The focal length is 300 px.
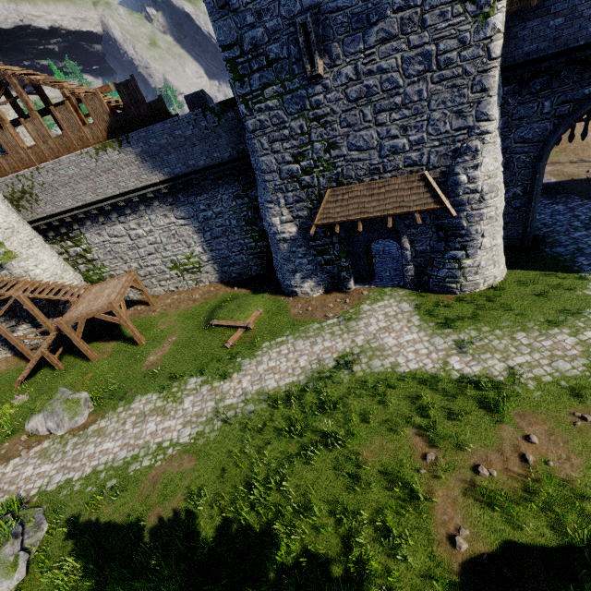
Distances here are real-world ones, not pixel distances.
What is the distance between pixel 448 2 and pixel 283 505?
53.8 ft

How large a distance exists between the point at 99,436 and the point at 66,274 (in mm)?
11586

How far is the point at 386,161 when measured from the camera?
1252cm

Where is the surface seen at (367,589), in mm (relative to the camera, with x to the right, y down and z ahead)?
(1674, 6878, 6910)

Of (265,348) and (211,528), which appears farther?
(265,348)

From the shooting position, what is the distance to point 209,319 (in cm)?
1798

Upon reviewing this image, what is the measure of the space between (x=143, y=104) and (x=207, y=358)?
533 inches

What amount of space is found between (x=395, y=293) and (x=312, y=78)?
1039cm

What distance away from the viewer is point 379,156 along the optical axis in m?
12.5

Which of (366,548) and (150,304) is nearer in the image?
(366,548)

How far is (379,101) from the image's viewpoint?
37.1ft

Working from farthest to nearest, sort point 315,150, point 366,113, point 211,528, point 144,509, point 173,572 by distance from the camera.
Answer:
point 315,150, point 366,113, point 144,509, point 211,528, point 173,572

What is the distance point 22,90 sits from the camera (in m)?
15.9

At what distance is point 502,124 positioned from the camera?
1317 centimetres

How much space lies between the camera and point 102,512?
10.3 metres

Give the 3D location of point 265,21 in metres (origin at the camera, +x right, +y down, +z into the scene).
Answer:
(-1.11, -10.11, 10.91)

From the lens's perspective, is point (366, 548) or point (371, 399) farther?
point (371, 399)

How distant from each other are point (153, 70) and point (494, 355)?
4089 inches

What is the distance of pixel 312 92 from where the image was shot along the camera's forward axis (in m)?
11.8

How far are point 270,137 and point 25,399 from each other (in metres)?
19.5

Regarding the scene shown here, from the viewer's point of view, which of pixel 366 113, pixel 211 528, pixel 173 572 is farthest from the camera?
pixel 366 113

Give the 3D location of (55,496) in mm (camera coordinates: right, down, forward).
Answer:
(-9231, 7737, 11383)

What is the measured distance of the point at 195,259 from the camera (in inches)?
797
